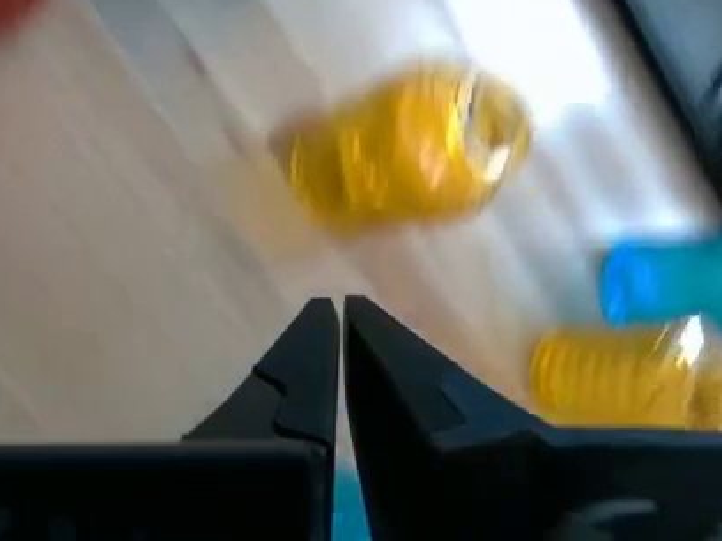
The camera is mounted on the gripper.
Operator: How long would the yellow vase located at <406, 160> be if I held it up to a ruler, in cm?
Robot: Probably 9.8 centimeters.
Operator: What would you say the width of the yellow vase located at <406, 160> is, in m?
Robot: Maybe 0.053 meters.
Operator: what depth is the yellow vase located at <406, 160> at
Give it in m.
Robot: Approximately 0.198 meters.
